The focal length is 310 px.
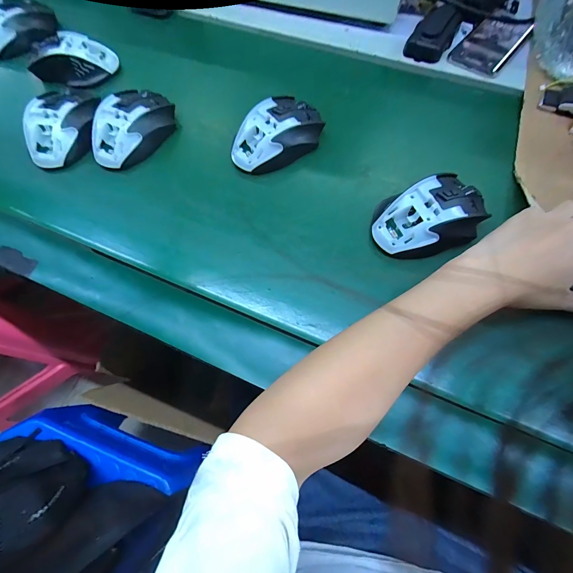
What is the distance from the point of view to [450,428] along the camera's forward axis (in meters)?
0.24

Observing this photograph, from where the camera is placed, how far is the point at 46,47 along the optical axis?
16.20 inches

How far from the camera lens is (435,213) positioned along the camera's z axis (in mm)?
295

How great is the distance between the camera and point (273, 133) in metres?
0.34

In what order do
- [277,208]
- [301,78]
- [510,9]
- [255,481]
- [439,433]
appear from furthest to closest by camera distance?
1. [301,78]
2. [510,9]
3. [277,208]
4. [439,433]
5. [255,481]

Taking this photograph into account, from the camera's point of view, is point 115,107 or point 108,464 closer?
point 115,107

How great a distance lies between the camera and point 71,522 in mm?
362

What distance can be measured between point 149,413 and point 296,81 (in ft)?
2.41

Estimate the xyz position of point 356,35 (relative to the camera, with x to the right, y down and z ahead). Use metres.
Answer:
(0.105, -0.375, 0.466)

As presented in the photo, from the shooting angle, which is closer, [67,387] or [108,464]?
[108,464]

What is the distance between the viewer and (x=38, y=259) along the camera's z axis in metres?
0.31

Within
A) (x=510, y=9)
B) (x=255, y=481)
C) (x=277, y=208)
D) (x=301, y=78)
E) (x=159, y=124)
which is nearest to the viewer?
(x=255, y=481)

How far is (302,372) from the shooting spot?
0.24 m

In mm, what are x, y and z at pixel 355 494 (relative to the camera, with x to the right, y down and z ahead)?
(93, 280, 420)

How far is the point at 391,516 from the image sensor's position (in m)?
0.40

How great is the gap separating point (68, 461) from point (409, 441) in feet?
1.30

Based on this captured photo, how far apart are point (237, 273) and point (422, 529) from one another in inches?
15.53

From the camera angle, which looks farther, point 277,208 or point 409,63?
point 409,63

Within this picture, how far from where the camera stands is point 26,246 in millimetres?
317

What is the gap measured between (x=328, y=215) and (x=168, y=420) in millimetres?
457

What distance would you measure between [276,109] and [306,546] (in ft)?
1.62

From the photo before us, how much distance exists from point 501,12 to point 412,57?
0.593 feet

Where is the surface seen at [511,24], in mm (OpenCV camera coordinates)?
(325, -379, 452)
